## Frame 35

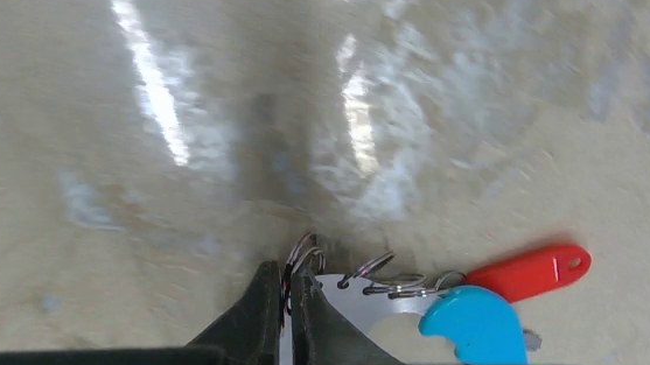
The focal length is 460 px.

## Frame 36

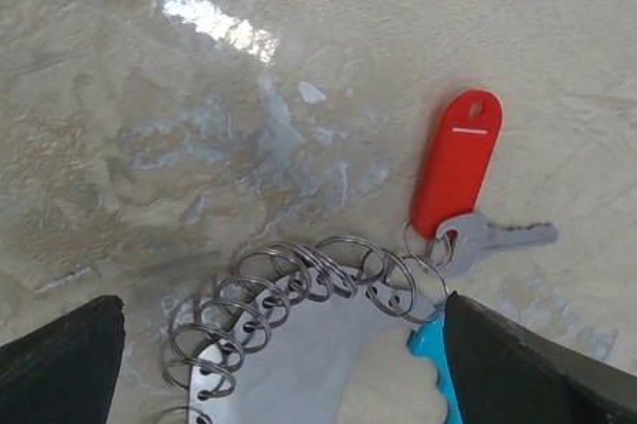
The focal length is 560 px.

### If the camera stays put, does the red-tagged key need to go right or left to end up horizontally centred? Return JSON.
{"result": "left"}

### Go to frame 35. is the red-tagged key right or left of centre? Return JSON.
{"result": "right"}

